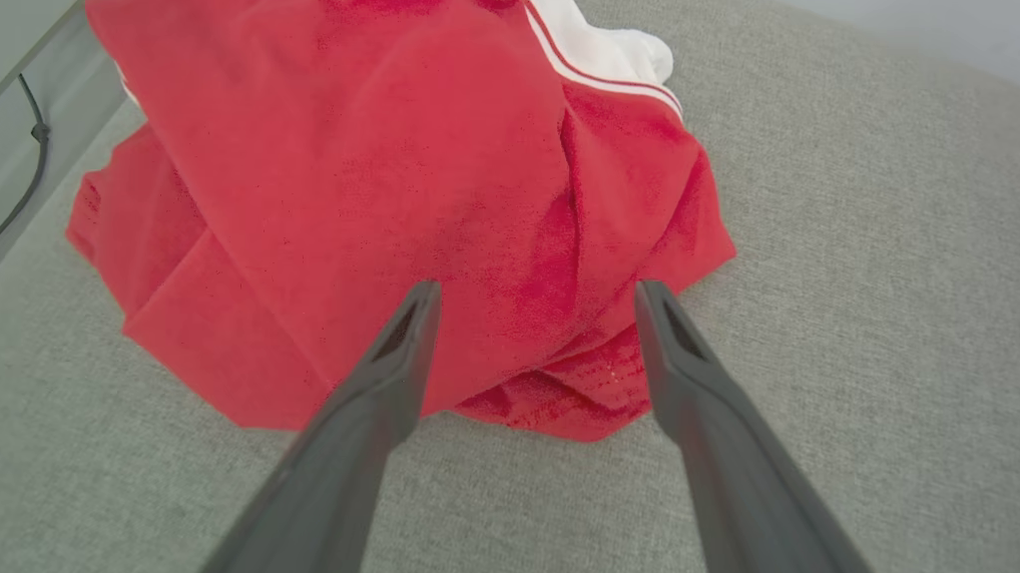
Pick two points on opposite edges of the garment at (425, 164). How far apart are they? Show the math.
Physical size ≈ 21.3 cm
Opposite edges: (112, 153), (713, 175)
Apparent size = √((713 - 112)² + (175 - 153)²) = 601 px
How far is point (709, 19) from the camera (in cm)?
23.8
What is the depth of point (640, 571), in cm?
14.1
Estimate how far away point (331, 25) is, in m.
0.162
